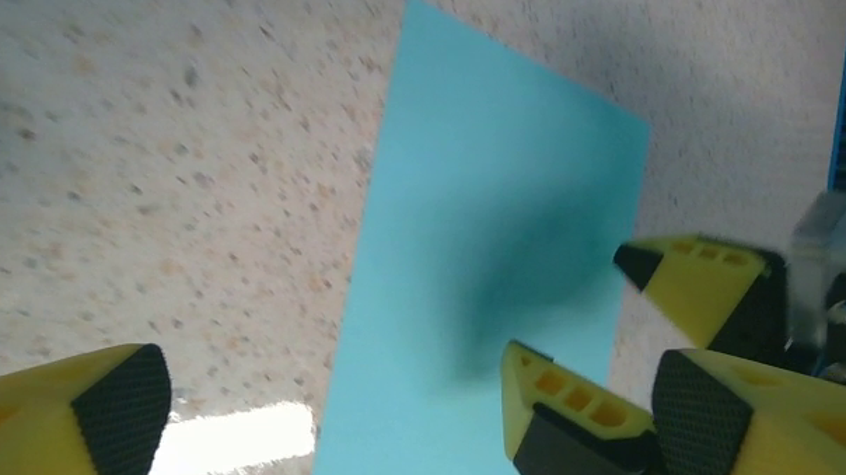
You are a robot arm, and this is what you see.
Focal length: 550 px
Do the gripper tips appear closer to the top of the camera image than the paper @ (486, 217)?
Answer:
No.
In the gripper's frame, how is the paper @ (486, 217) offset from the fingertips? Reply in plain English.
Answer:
Go 0.033 m right, 0.051 m down and 0.133 m forward.
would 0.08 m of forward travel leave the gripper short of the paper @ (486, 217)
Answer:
yes
